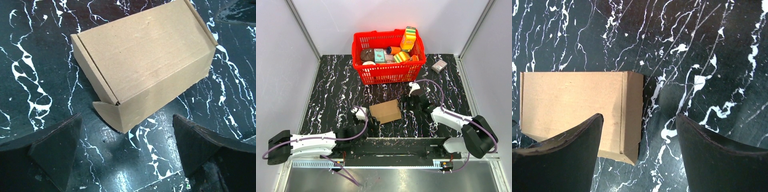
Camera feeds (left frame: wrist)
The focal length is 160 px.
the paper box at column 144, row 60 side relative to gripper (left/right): Right
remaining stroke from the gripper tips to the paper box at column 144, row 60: 7.1 cm
